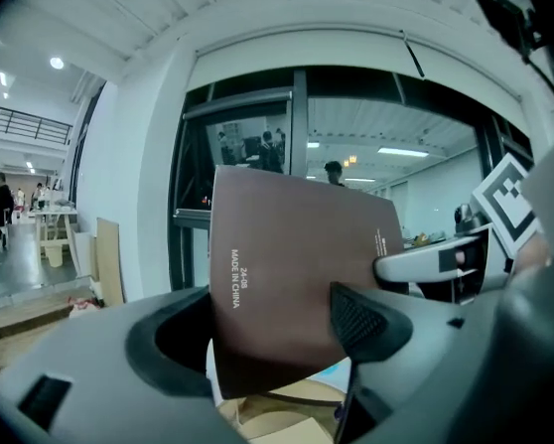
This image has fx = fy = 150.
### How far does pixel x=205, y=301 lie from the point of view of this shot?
Estimated at 2.8 inches.

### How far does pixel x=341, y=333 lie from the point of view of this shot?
Estimated at 3.2 inches.

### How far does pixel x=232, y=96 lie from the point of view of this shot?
Estimated at 30.6 inches.

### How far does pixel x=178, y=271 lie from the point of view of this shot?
Estimated at 40.6 inches.

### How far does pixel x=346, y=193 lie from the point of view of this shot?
Estimated at 5.0 inches.

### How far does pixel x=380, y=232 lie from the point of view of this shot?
Estimated at 5.9 inches.

